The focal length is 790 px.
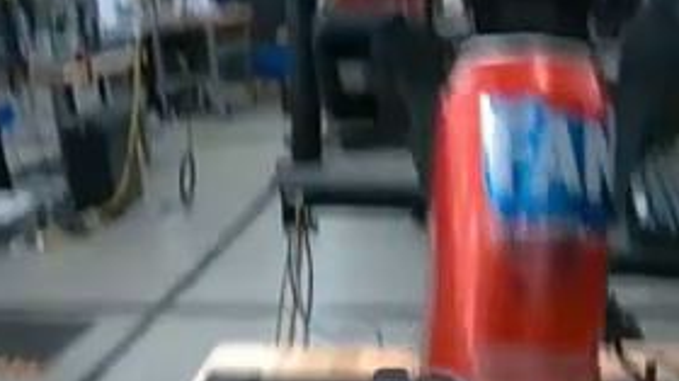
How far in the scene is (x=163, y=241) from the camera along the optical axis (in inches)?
160.01

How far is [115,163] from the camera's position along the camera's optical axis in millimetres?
4432

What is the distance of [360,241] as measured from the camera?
376.8 centimetres

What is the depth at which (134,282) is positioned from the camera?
3520mm

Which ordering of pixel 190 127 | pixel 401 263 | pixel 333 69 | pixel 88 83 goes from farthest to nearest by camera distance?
1. pixel 190 127
2. pixel 88 83
3. pixel 401 263
4. pixel 333 69

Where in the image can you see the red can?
(522, 234)

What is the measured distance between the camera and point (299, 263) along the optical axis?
1385 millimetres

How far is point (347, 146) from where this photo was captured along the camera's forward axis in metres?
1.32

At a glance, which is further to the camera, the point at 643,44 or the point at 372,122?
the point at 372,122

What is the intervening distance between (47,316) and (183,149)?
8.115 ft

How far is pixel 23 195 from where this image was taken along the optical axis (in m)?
4.49

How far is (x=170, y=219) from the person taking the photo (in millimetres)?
4388

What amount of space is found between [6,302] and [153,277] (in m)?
0.64

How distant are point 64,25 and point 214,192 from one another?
1.49 meters

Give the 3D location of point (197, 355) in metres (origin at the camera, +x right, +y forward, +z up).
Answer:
(-0.510, 2.786, -0.594)

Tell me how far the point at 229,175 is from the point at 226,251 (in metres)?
1.31

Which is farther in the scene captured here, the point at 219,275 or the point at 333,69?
the point at 219,275

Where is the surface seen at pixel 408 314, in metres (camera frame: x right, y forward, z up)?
(0.260, 2.935, -0.468)
